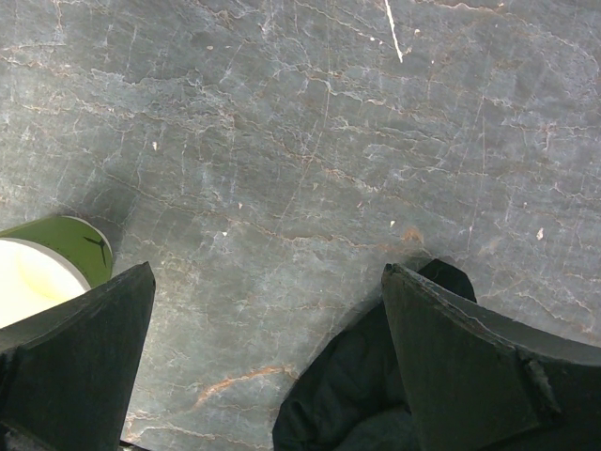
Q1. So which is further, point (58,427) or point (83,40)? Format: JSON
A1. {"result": "point (83,40)"}

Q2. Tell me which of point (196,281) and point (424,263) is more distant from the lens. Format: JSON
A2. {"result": "point (424,263)"}

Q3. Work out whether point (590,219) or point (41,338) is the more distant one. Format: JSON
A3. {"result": "point (590,219)"}

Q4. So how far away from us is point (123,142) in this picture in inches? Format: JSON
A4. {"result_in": 10.5}

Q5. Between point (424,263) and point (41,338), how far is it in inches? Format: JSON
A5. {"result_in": 12.4}

